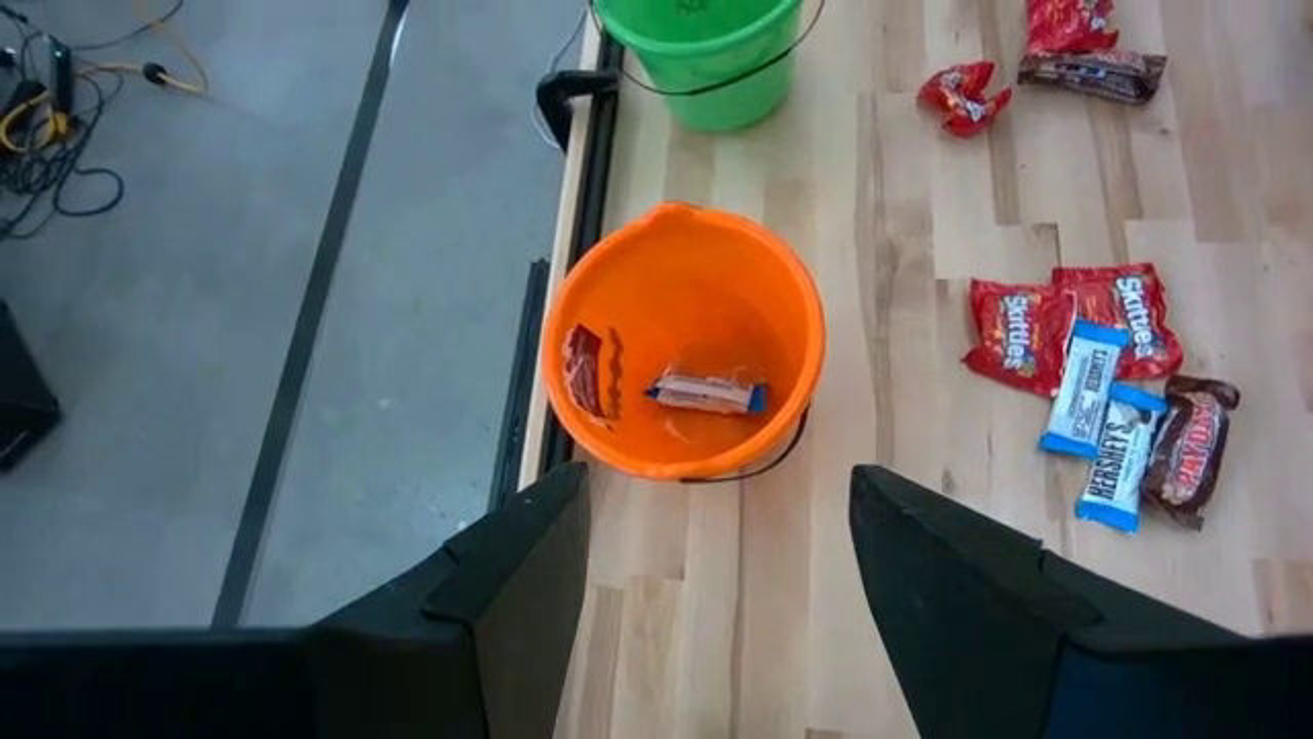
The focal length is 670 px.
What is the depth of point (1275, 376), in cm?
43.0
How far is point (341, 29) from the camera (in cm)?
205.7
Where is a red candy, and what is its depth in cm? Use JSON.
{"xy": [1022, 315], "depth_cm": 46.5}
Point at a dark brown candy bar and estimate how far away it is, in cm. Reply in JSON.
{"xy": [1182, 471], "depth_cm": 40.8}
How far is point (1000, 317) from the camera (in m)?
0.467
